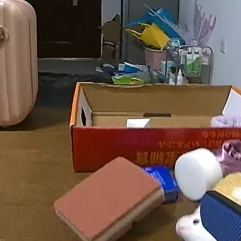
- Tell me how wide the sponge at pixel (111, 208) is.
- 10.0 centimeters
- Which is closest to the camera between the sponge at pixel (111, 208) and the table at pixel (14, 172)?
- the sponge
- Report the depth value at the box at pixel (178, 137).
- 43.6 centimeters
